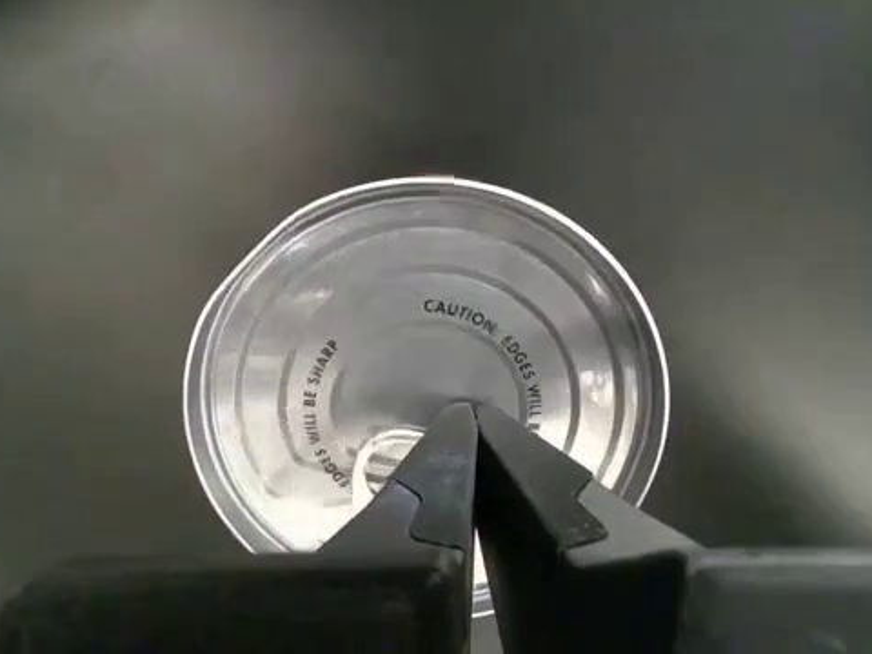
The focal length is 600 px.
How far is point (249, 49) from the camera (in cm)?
12.0
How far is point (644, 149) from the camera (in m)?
0.125
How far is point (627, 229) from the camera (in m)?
0.130
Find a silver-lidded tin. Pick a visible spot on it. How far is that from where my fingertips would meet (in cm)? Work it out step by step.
Where the fingertips would meet: at (479, 430), depth ≈ 10.9 cm
Silver-lidded tin: at (424, 297), depth ≈ 10.7 cm
Forward = object depth - fingertip depth = 10.7 - 10.9 = -0.2 cm
Right of the fingertips ≈ -1.0 cm
Down from the fingertips ≈ -2.4 cm
Total distance = sqrt(forward^2 + right^2 + down^2) = sqrt((-0.2)^2 + (-1.0)^2 + (-2.4)^2) = 2.6 cm
